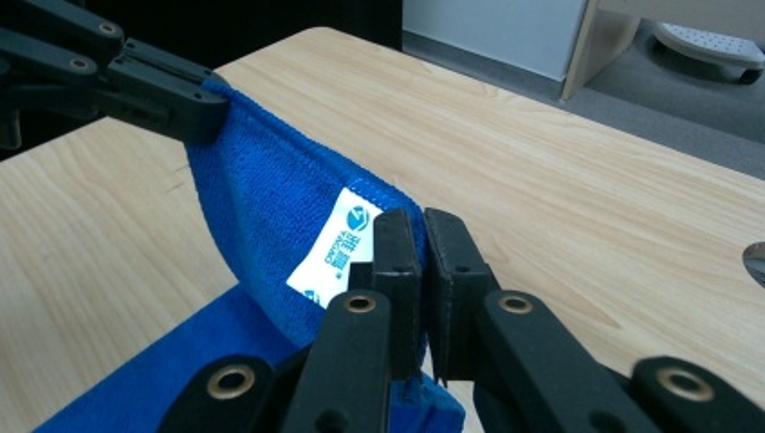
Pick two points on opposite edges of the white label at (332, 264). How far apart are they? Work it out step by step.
Real span ≈ 2.9 cm
Edges: (312, 298), (369, 204)
Span in the image = √((369 − 312)² + (298 − 204)²) = 110 px
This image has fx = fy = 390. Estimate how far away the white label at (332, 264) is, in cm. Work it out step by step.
Depth = focal length × real span / span in the image = 390 × 2.9 / 110 = 10.3 cm
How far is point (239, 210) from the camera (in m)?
0.15
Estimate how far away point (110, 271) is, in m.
0.27
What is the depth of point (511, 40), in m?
1.42
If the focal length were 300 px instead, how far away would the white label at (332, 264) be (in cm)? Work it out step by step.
Depth = focal length × real span / span in the image = 300 × 2.9 / 110 = 7.9 cm
